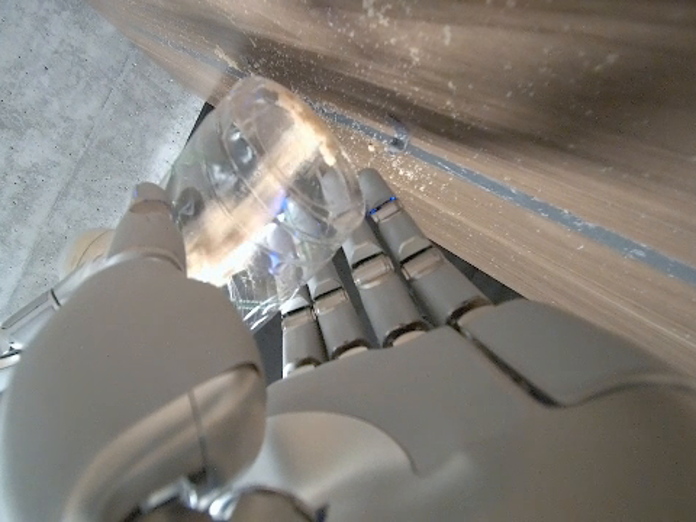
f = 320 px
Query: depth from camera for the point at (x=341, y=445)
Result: The point at (x=341, y=445) sits about 0.05 metres away.
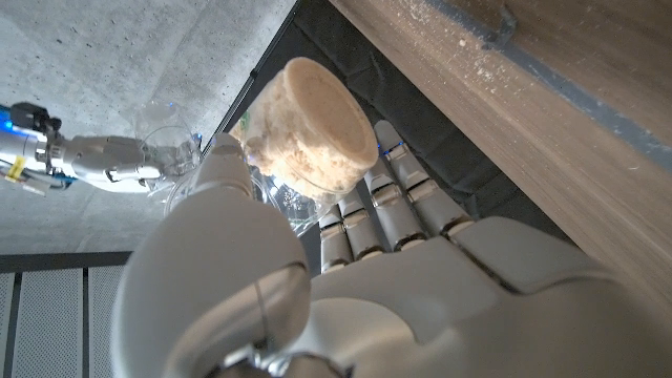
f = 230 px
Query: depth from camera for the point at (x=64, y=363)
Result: The point at (x=64, y=363) sits about 0.93 metres away.
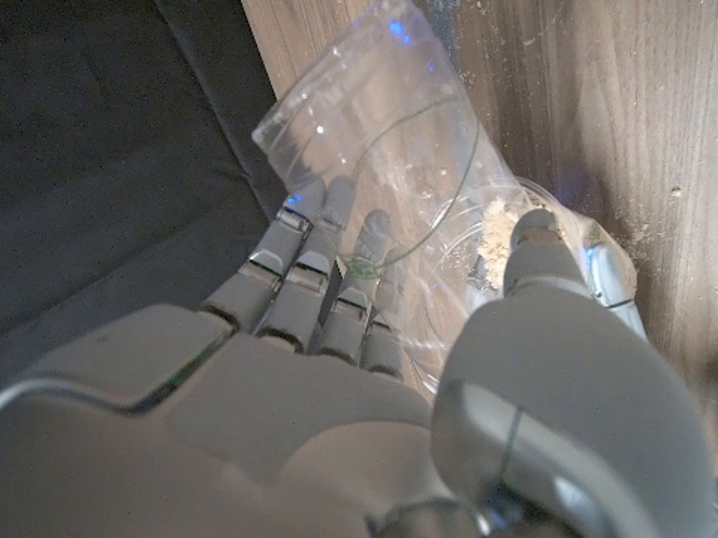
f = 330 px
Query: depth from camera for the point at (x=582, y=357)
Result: The point at (x=582, y=357) sits about 0.05 metres away.
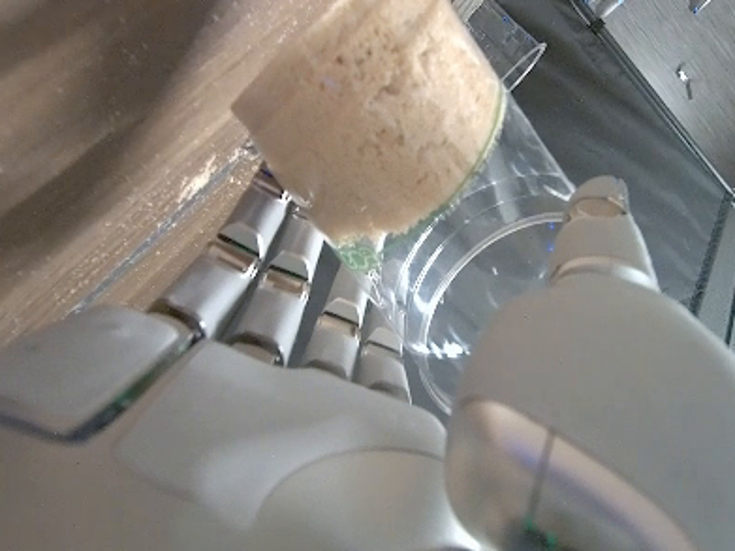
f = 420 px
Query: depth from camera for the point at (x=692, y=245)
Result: The point at (x=692, y=245) sits about 1.02 metres away.
